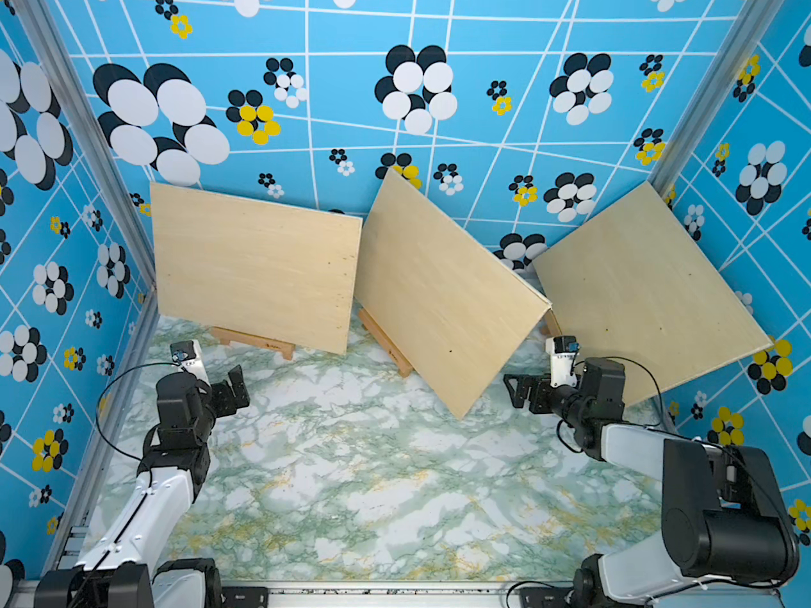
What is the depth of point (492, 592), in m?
0.788
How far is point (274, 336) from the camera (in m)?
1.042
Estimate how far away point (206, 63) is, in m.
0.879
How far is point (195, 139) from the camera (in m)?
0.983
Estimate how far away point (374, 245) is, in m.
1.029
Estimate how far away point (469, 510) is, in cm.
85.6
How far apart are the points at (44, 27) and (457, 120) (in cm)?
75.2
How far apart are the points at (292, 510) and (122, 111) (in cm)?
83.5
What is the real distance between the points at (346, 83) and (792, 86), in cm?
72.4
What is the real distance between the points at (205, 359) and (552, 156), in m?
0.882
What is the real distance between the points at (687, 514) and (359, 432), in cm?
58.9
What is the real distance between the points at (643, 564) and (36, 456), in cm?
94.1
